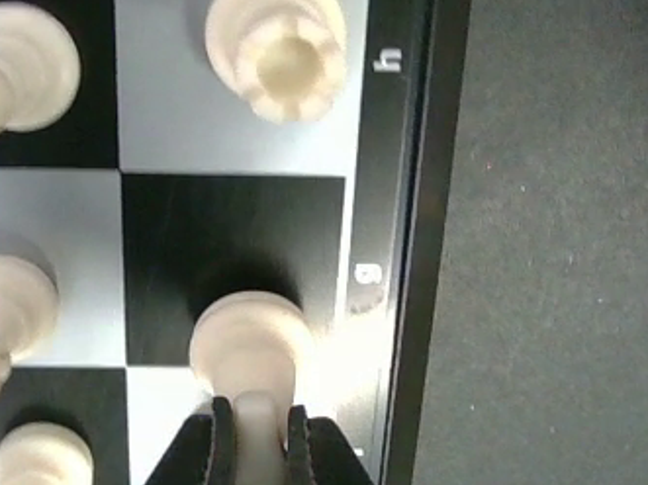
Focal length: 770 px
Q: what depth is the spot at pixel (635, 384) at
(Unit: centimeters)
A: 15.0
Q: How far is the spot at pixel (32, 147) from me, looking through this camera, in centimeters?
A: 10.1
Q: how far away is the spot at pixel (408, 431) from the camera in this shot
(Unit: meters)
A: 0.130
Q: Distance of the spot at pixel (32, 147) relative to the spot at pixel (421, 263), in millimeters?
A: 58
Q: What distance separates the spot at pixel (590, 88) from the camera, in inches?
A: 4.9
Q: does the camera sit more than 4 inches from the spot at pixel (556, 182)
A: Yes.
